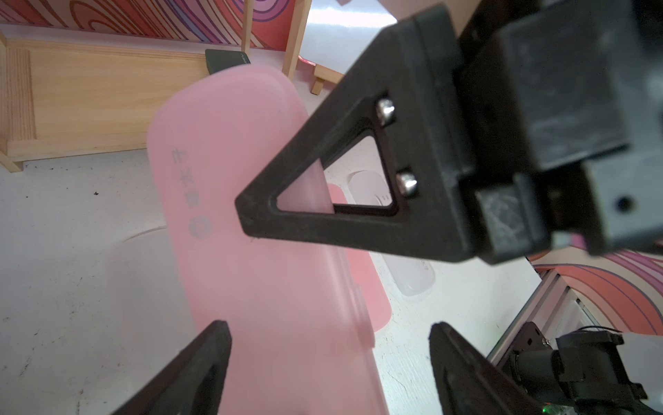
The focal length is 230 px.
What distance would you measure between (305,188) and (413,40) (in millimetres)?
57

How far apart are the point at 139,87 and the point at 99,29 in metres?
0.196

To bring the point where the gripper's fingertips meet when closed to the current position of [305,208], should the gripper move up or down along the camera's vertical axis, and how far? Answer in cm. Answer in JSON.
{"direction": "up", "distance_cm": 4.9}

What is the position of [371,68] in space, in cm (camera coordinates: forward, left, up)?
(7.0, -1.2, 3.8)

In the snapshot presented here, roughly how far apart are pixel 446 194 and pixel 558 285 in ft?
2.256

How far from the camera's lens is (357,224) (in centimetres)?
7.9

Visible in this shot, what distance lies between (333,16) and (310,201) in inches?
19.51

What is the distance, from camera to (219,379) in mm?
88

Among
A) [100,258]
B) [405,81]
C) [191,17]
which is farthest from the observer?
[191,17]

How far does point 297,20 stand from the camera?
0.269 meters

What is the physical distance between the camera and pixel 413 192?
0.230 feet

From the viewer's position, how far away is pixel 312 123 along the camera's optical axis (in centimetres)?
8.2

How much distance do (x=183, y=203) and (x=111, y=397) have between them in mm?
222

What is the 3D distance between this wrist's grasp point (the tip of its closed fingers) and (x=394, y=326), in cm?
27.6

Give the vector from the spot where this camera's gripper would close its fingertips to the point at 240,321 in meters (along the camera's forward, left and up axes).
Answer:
(0.011, 0.043, 0.000)

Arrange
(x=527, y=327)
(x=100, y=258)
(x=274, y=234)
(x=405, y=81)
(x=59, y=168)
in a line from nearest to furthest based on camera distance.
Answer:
(x=405, y=81) < (x=274, y=234) < (x=100, y=258) < (x=59, y=168) < (x=527, y=327)

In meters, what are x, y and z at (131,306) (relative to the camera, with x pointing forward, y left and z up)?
(0.234, 0.204, -0.097)

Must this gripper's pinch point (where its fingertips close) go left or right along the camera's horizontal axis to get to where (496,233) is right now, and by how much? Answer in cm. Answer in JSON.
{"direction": "right", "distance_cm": 4.1}

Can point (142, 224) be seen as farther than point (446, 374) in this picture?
Yes

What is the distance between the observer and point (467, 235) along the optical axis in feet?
0.209

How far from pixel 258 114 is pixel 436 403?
1.262 ft

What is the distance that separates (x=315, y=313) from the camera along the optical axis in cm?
10.3

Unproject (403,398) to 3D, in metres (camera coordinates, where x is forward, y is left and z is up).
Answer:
(0.290, -0.089, -0.228)

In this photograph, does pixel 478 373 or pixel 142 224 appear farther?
pixel 142 224

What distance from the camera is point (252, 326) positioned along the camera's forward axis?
0.106m

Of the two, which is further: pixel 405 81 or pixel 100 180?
pixel 100 180

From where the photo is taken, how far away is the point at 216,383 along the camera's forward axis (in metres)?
0.086
